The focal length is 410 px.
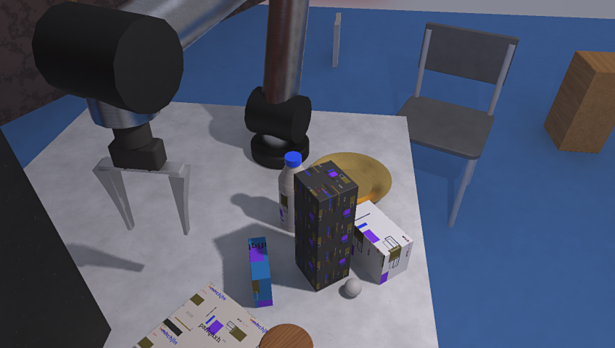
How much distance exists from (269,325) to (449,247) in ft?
5.07

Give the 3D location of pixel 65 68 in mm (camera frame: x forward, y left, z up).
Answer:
(434, 256, 111)

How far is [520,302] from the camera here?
5.760 ft

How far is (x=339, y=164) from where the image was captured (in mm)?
949

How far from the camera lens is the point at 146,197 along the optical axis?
87.3 cm

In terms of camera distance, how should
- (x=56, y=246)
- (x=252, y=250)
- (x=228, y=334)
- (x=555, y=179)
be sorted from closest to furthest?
(x=56, y=246)
(x=228, y=334)
(x=252, y=250)
(x=555, y=179)

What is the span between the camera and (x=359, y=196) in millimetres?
874

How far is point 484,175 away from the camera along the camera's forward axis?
2.42 meters

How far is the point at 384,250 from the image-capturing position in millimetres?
664

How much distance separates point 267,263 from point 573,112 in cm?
252.5

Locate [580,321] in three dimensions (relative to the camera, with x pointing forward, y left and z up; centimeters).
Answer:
(168.8, -112.1, -60.6)

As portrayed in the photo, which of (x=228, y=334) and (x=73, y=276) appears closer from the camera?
(x=73, y=276)

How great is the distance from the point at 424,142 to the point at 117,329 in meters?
1.55

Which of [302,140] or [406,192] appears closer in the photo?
[406,192]

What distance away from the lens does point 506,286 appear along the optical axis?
181.8cm

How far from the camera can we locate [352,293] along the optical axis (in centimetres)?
67.1

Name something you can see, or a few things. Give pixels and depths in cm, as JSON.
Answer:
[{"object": "ball", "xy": [352, 287], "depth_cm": 66.9}, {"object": "box", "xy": [379, 243], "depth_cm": 67.5}]

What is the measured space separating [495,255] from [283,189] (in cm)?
158.0
